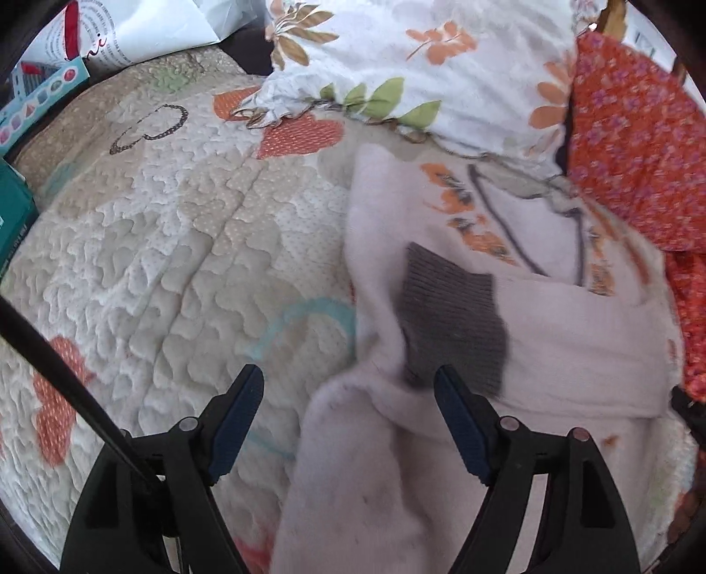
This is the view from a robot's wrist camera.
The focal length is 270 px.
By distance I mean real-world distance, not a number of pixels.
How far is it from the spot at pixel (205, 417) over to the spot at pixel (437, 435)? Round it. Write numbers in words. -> four inches
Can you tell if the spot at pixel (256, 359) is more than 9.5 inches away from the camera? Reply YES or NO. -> NO
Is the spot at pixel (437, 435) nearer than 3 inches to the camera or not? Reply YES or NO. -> NO
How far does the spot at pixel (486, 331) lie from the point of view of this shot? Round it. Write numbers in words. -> five inches
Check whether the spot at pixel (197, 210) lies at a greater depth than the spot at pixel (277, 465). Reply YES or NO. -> YES
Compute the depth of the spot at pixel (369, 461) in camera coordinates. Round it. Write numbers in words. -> four inches
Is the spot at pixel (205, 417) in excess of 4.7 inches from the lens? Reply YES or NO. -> NO
